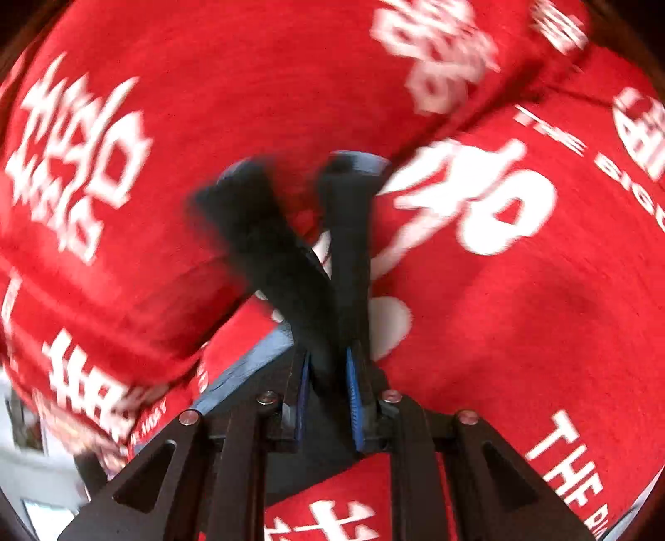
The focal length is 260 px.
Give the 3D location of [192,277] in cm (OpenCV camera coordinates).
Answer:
(-17.5, -0.7, 30.1)

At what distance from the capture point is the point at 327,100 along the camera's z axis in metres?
0.212

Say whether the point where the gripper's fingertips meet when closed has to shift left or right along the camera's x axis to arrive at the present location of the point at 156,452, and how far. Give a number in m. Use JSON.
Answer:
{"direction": "left", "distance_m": 0.049}

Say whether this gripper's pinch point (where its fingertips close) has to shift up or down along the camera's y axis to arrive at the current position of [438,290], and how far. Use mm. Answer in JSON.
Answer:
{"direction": "up", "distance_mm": 31}

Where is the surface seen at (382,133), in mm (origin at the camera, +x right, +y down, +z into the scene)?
(66, -175, 260)

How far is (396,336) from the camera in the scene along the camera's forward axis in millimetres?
202

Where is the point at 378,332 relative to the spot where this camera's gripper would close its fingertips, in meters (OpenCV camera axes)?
(0.043, 0.005, 0.083)

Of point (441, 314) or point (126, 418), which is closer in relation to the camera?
point (441, 314)

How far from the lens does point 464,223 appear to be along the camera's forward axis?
20.9cm

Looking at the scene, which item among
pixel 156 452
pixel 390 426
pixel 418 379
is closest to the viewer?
pixel 156 452

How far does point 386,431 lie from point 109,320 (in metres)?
0.448

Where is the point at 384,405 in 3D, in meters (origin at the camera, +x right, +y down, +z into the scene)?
(0.019, 0.040, 0.075)

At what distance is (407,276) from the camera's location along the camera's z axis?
218 millimetres

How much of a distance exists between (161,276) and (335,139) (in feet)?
0.884

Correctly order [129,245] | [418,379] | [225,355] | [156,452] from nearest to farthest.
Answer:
[156,452], [418,379], [129,245], [225,355]

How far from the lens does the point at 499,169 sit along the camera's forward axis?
20.8 cm

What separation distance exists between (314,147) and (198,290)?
0.238m

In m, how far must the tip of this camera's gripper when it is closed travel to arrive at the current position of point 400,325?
0.095

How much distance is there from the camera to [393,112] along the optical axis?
24.1 cm

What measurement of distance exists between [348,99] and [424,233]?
16.1cm

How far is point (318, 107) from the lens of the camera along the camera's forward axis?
21.5 cm

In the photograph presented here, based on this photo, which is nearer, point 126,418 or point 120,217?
point 120,217

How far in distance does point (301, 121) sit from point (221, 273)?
21.3cm

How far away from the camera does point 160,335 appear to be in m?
0.355

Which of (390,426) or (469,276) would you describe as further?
(469,276)

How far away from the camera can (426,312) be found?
19.6cm

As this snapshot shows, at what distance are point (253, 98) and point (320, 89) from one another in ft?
0.218
